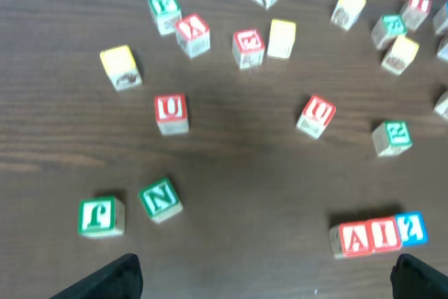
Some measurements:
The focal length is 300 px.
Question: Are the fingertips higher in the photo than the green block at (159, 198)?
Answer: no

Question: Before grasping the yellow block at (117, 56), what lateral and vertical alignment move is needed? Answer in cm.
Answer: 15.6 to the left / 3.8 up

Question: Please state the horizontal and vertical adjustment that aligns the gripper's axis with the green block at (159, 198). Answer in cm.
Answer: 9.6 to the left / 7.4 down

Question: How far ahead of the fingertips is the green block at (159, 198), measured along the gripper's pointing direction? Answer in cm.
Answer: 16.2

